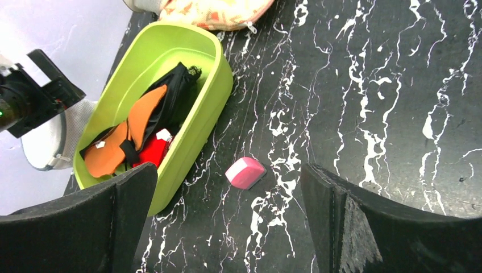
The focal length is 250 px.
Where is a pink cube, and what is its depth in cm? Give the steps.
Position in the image: (246, 170)
Edges: (232, 185), (257, 161)
Size in the image = sqrt((257 - 232)^2 + (185 - 161)^2) = 35 px
Real size ≈ 4.6 cm
Distance = focal length * real size / size in the image = 250 * 4.6 / 35 = 32.9 cm
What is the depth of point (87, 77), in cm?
69.7
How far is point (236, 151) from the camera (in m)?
0.396
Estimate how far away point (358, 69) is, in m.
0.330
